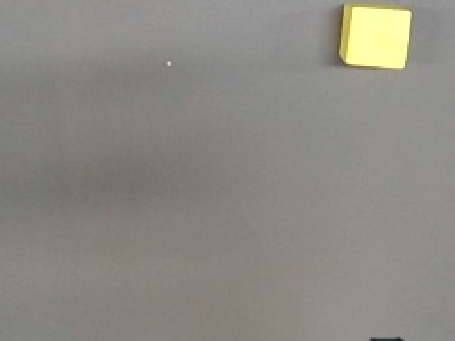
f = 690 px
Tell me how wide the yellow block is. I need it in centimetres.
Answer: Roughly 5.5 cm.
